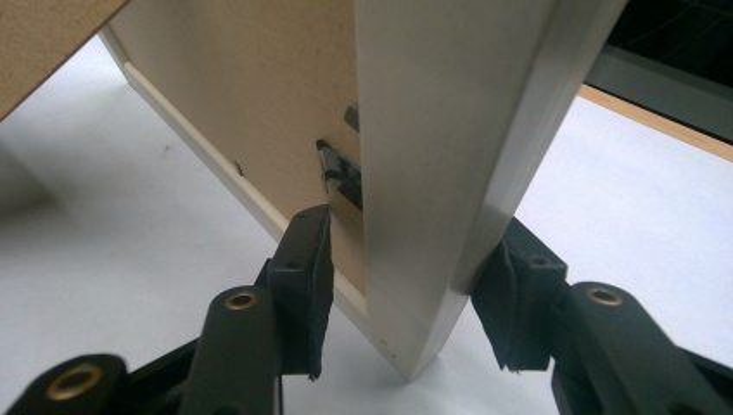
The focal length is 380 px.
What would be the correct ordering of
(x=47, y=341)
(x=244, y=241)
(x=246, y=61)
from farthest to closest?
(x=244, y=241) > (x=47, y=341) > (x=246, y=61)

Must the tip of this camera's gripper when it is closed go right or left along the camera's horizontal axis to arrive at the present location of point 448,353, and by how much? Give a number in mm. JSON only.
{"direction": "right", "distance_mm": 24}

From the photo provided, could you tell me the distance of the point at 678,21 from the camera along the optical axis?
1.345 m

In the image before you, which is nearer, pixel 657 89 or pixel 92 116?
pixel 92 116

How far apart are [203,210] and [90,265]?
0.048 m

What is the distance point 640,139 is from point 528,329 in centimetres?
30.8

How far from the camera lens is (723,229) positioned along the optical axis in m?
0.236

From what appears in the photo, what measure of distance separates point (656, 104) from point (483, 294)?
1935 millimetres

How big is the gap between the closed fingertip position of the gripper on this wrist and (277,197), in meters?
0.060

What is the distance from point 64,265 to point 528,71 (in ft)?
0.569

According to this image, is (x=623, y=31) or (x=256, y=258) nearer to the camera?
(x=256, y=258)

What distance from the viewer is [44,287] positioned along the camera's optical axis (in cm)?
13.7

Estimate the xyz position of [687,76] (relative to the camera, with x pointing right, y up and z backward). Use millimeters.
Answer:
(1255, 513, -1451)

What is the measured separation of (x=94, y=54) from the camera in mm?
249

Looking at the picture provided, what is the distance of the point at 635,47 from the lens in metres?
1.419

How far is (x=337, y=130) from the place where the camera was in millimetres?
82

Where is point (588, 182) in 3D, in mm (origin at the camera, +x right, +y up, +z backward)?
(146, 17, -244)

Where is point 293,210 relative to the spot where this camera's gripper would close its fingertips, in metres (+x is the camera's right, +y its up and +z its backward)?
(-0.036, 0.008, -0.030)

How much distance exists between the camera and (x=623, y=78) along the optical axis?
1.475 metres

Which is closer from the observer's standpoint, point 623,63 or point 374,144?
point 374,144

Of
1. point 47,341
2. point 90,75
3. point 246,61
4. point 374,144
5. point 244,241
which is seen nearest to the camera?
point 374,144

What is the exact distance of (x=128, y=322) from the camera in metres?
0.133

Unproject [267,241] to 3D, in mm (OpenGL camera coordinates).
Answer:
(-44, -15, -167)

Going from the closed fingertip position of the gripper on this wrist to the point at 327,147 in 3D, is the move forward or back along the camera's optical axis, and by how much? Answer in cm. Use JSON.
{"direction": "back", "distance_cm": 2.4}

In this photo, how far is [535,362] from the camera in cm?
7.7

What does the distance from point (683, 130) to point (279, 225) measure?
1.277ft

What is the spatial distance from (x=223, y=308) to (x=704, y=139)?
44.5 cm
